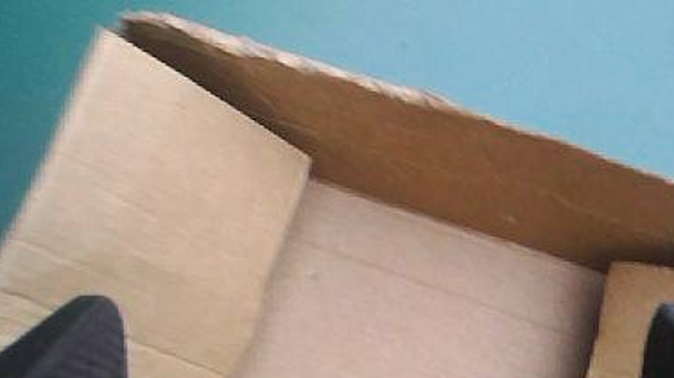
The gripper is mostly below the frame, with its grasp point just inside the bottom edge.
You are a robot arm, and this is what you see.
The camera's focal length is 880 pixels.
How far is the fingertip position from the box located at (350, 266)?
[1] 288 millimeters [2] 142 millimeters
1
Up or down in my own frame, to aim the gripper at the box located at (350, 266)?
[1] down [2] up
1
